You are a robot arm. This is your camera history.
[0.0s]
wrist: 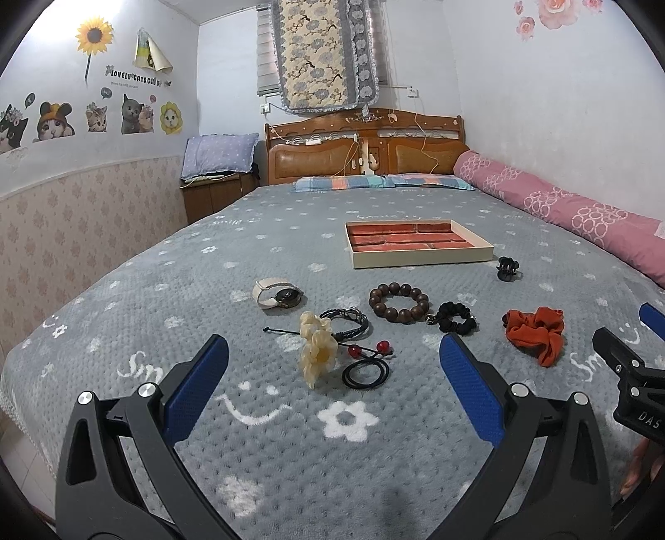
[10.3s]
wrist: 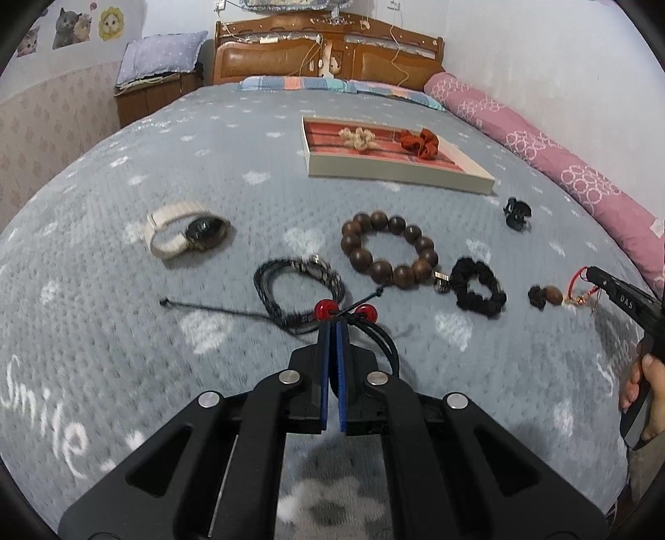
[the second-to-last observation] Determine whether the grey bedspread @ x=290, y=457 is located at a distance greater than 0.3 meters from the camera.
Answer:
no
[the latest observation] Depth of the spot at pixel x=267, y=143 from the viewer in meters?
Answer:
The depth of the spot at pixel x=267, y=143 is 0.432 meters.
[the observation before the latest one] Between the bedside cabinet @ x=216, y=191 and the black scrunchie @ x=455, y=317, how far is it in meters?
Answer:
Measured in 3D, the distance from the black scrunchie @ x=455, y=317 to the bedside cabinet @ x=216, y=191 is 2.029 meters.
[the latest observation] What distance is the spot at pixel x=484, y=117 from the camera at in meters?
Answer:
The camera is separated from the spot at pixel x=484, y=117 by 1.001 meters.
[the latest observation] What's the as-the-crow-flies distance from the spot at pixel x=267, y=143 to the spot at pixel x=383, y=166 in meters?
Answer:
In the real scene, the spot at pixel x=267, y=143 and the spot at pixel x=383, y=166 are separated by 0.232 meters, point to point.
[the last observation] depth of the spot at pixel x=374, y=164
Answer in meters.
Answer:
Looking through the camera, the spot at pixel x=374, y=164 is about 0.335 meters away.
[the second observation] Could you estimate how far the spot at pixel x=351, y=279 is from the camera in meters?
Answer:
Relative to the camera, the spot at pixel x=351, y=279 sits at a depth of 0.209 meters.
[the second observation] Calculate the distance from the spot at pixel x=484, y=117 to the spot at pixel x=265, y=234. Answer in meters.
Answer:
Measured in 3D, the distance from the spot at pixel x=484, y=117 to the spot at pixel x=265, y=234 is 1.360 meters.
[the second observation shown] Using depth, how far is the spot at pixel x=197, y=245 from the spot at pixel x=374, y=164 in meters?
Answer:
The distance separating the spot at pixel x=197, y=245 and the spot at pixel x=374, y=164 is roughly 0.250 meters.
